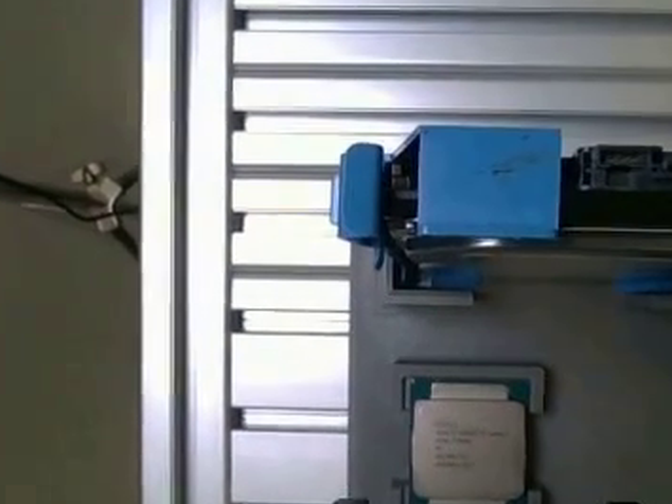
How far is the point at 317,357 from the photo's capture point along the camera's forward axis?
29.4cm

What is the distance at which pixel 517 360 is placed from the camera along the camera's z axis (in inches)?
10.84

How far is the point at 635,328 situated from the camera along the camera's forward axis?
0.884 ft

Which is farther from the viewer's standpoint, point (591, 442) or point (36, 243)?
point (36, 243)

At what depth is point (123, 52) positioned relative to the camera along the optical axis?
3.845 ft

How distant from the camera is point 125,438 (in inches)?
44.83

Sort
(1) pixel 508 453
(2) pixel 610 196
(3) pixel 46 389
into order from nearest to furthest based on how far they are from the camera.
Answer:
(2) pixel 610 196
(1) pixel 508 453
(3) pixel 46 389

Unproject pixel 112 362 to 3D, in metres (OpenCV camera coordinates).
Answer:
(-0.329, 0.167, 1.145)

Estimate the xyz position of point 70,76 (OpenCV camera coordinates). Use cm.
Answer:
(-39.0, -25.8, 118.5)

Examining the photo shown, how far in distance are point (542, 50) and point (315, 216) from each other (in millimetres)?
109

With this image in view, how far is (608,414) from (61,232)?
1.033 metres

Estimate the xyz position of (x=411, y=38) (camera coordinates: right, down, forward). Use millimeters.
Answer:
(30, -82, 294)

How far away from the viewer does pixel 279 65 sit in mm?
303

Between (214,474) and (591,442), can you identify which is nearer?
(591,442)

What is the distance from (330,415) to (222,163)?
0.107 metres

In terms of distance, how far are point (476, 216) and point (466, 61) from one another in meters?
0.175

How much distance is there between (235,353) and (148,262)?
4.9 cm

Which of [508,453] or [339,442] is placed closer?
[508,453]

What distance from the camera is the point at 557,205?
129 mm

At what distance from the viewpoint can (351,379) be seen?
285mm

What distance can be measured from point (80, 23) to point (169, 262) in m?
0.998

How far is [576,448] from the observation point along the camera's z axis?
0.271 meters

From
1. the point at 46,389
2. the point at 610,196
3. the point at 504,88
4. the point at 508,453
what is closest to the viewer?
the point at 610,196
